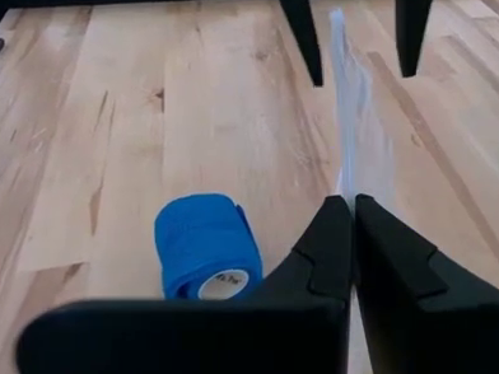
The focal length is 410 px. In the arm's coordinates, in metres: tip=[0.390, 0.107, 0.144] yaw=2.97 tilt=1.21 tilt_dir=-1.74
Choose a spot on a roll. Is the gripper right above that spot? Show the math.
Roll: pixel (205, 241)
Going straight down, the gripper lands: below the picture
Error right in the picture ≈ -0.067 m
Error up in the picture ≈ 0.065 m
Picture right, in the arm's axes = (cos(yaw), sin(yaw)) = (cos(2.97), sin(2.97)) = (-0.985, 0.171)
Picture up, in the arm's axes = (-sin(yaw), cos(yaw)) = (-0.171, -0.985)
Move = error right * picture right + error up * picture up = -0.067 * (-0.985, 0.171) + 0.065 * (-0.171, -0.985) = (0.055, -0.075) m
Target = tip + move = (0.390, 0.107) + (0.055, -0.075) = (0.445, 0.032) m
Distance to move = sqrt(0.055^2 + (-0.075)^2) = 0.093 m
Lined up (within 0.02 m)? 0.093 >= 0.02, so no
